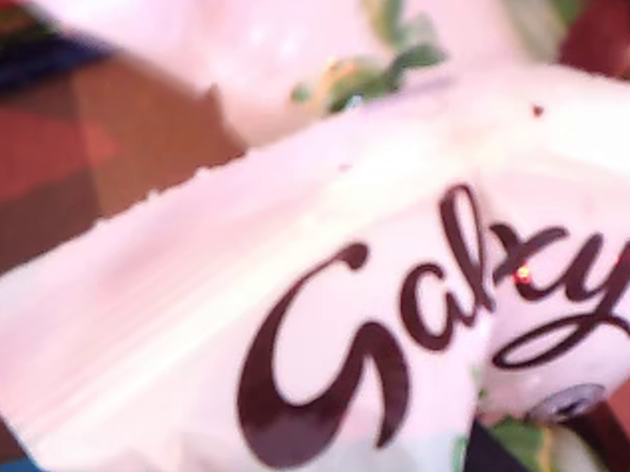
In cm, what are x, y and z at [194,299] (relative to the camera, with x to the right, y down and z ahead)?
(-1.4, 0.7, 10.5)

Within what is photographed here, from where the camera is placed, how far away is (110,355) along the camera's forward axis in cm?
10.4

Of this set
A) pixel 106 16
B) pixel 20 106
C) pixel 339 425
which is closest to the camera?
pixel 339 425

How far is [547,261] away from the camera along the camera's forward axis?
117 mm

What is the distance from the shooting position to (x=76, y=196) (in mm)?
204

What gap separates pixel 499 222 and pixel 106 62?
11.7cm

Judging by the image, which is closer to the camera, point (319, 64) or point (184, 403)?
point (184, 403)

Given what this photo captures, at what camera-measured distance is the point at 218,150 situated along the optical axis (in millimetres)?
207

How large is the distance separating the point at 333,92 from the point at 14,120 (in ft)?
0.304

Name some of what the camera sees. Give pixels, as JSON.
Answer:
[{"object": "white-and-green Galaxy bag", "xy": [411, 329]}]

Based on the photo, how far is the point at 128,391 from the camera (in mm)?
101

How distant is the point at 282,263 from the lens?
10.5cm

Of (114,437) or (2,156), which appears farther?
(2,156)

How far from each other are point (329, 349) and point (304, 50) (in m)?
0.054

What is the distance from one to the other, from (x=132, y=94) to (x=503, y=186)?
112 mm

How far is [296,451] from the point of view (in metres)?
0.096

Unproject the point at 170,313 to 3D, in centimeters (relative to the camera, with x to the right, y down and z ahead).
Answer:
(-1.7, 0.9, 10.5)

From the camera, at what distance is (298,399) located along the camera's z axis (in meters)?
0.097
